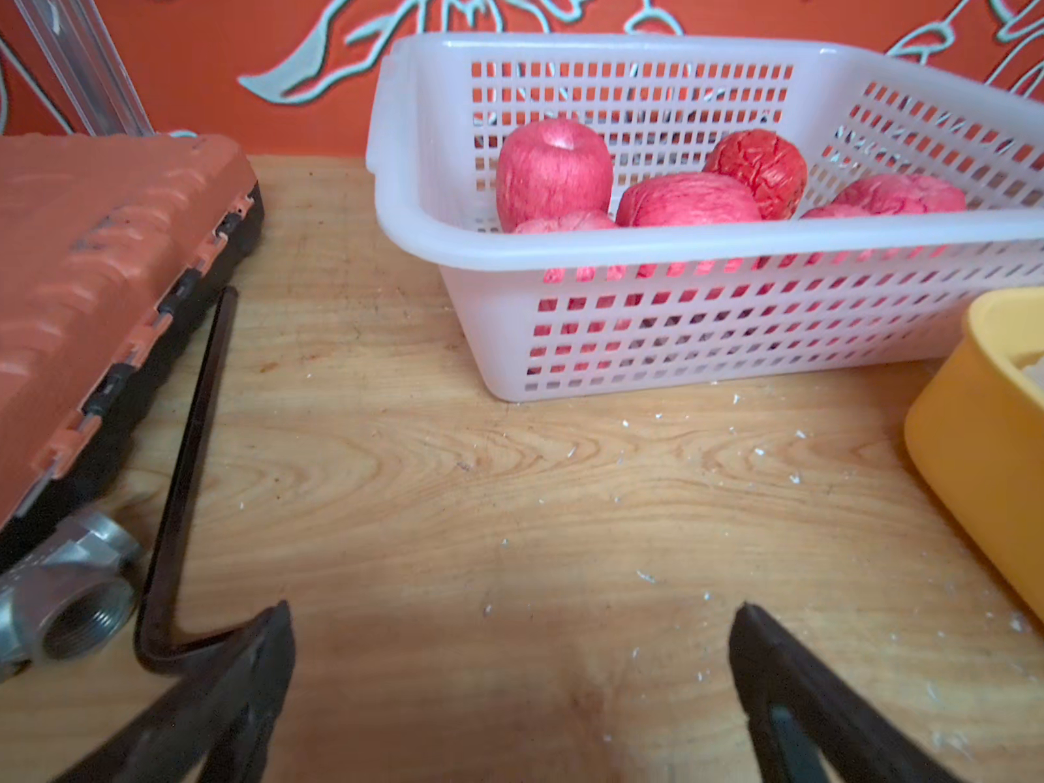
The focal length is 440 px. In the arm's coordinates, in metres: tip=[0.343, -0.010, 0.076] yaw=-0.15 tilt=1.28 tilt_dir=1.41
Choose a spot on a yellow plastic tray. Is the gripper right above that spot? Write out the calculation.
Yellow plastic tray: at (1033, 485)
Going straight down, the gripper lands at: (506, 704)
Offset right in the image ~ 0.181 m
Offset up in the image ~ 0.050 m
Image right, in the arm's axes = (cos(yaw), sin(yaw)) = (cos(-0.15), sin(-0.15)) = (0.989, -0.149)
Image up, in the arm's axes = (-sin(yaw), cos(yaw)) = (0.149, 0.989)
Move = offset right * image right + offset up * image up = 0.181 * (0.989, -0.149) + 0.050 * (0.149, 0.989) = (0.186, 0.022) m
New position = tip + move = (0.343, -0.010) + (0.186, 0.022) = (0.529, 0.012) m
Length of the move = sqrt(0.186**2 + 0.022**2) = 0.187 m
Lined up (within 0.02 m)? 0.187 >= 0.02, so no
